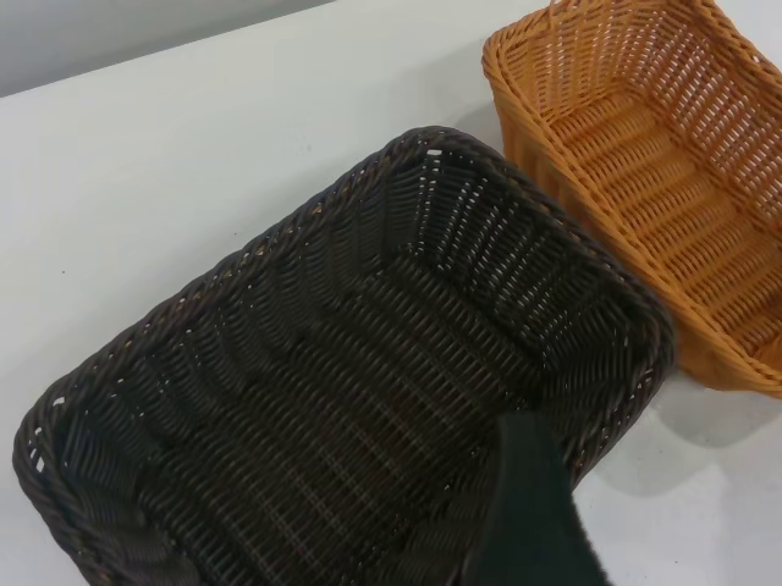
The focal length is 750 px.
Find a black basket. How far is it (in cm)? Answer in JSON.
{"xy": [354, 403], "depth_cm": 46.3}
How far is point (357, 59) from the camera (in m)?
0.633
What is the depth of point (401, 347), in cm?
48.5
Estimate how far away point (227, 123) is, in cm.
58.1
